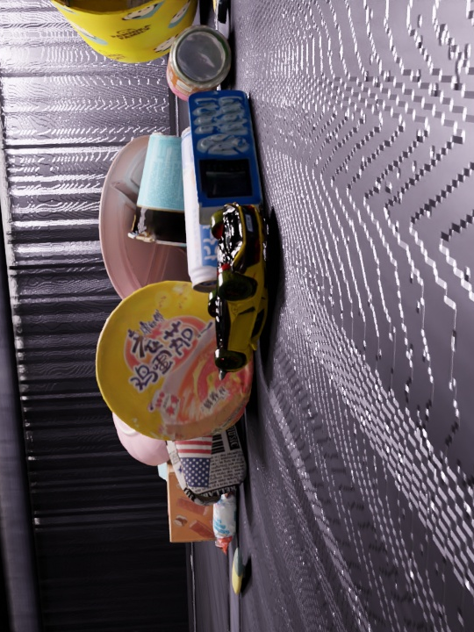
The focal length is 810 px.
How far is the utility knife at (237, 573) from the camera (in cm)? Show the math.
Opposite edges: (239, 547), (236, 594)
Actual size parallel to the image plane ~ 5.0 cm
Apparent size = sqrt((239 - 236)**2 + (594 - 547)**2) = 47 px
Depth = focal length * actual size / apparent size = 810 * 5.0 / 47 = 86.2 cm
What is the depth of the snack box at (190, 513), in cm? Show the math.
Opposite edges: (169, 463), (175, 543)
Actual size parallel to the image plane ~ 9.9 cm
Apparent size = sqrt((175 - 169)**2 + (543 - 463)**2) = 80 px
Depth = focal length * actual size / apparent size = 810 * 9.9 / 80 = 100.2 cm
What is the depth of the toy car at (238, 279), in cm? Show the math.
Opposite edges: (240, 205), (236, 370)
Actual size parallel to the image plane ~ 12.2 cm
Apparent size = sqrt((240 - 236)**2 + (370 - 205)**2) = 165 px
Depth = focal length * actual size / apparent size = 810 * 12.2 / 165 = 59.9 cm
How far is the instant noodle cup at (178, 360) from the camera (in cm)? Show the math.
Opposite edges: (174, 280), (174, 440)
Actual size parallel to the image plane ~ 14.6 cm
Apparent size = 440 - 280 = 160 px
Depth = focal length * actual size / apparent size = 810 * 14.6 / 160 = 73.9 cm
